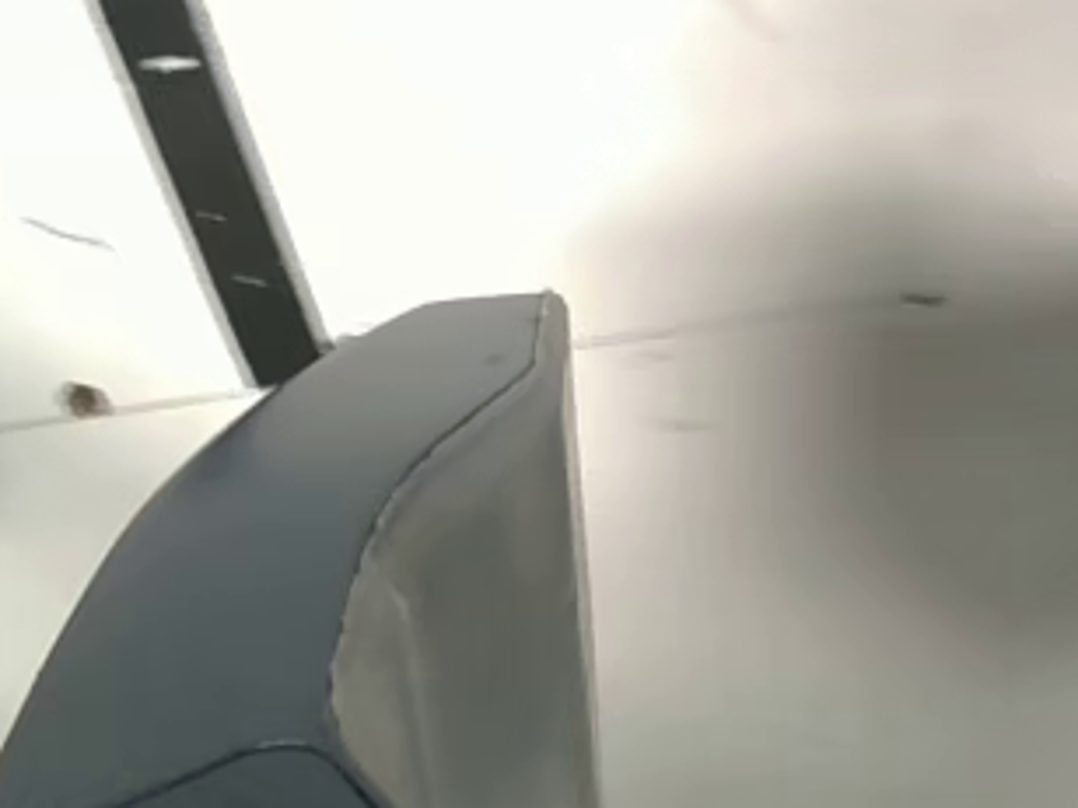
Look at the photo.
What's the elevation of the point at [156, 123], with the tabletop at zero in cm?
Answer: 0.0 cm.
